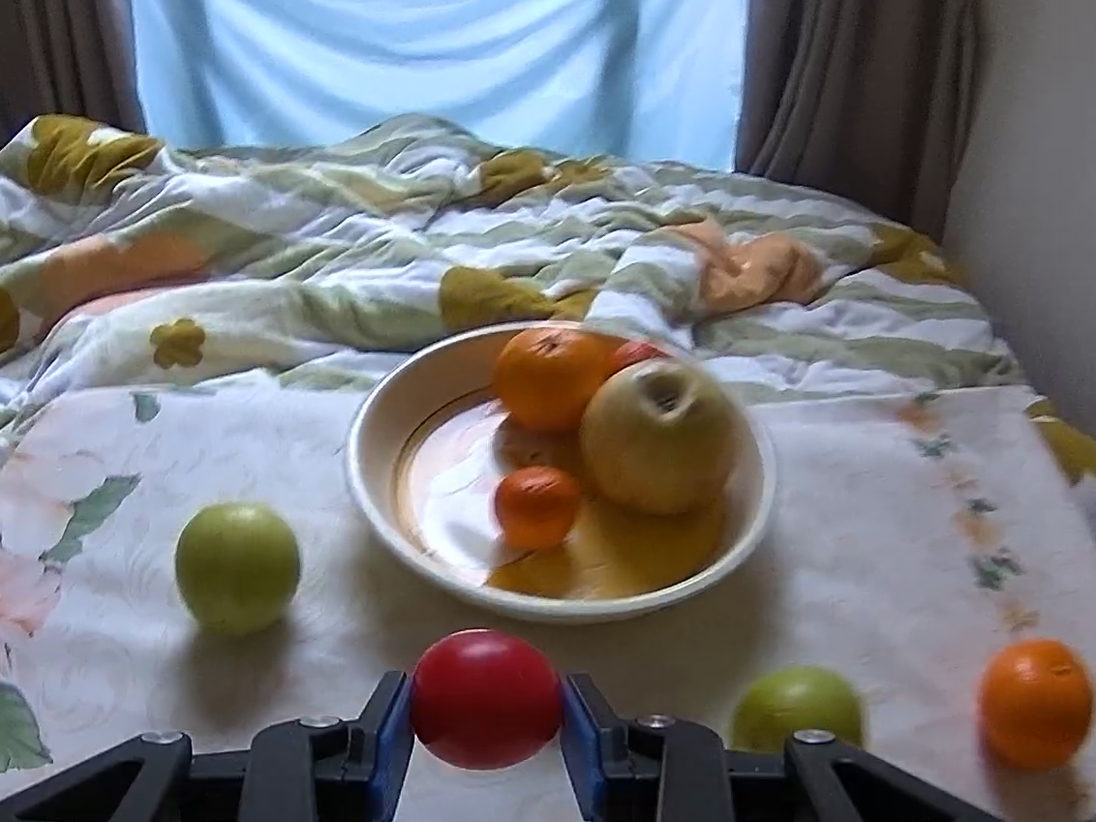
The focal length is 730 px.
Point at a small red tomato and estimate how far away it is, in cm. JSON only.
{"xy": [484, 690], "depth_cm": 13.3}
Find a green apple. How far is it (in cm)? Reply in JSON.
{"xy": [237, 555], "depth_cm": 26.7}
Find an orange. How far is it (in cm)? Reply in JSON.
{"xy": [1033, 694], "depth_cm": 21.8}
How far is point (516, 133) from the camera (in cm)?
137.2
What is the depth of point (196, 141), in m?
1.403
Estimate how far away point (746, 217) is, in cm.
100.9
